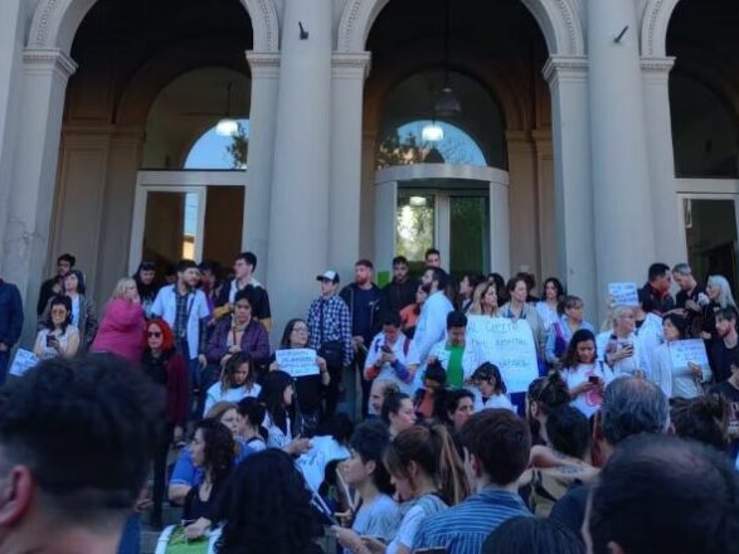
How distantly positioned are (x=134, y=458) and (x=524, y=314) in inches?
307

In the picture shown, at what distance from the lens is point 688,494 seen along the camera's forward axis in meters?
1.46

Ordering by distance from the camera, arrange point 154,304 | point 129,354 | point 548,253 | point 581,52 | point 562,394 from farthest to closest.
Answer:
point 548,253 > point 581,52 > point 154,304 > point 129,354 > point 562,394

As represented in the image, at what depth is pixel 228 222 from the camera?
1566 centimetres

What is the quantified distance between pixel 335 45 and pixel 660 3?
5.01m

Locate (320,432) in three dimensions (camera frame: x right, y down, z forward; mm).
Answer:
(-436, 1386, 6734)

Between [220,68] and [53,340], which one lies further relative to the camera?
[220,68]

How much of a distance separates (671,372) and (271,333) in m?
4.85

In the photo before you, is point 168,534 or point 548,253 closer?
point 168,534

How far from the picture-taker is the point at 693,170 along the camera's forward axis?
1634 cm

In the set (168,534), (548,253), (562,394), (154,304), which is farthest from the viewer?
(548,253)

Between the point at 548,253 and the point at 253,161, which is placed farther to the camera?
the point at 548,253

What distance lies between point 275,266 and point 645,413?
7.66m

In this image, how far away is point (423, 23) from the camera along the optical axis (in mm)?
15346

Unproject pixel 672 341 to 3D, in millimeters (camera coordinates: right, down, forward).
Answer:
(3106, 664, 7608)

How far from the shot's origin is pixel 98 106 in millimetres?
15329

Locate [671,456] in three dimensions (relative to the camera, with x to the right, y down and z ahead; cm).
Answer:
(62, 37, 152)

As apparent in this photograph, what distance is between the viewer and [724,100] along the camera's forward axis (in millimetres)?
15496

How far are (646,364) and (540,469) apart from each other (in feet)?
14.4

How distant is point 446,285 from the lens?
30.0ft

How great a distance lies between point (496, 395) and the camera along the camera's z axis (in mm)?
6913

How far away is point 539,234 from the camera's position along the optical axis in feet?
47.5

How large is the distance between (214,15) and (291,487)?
1412 centimetres
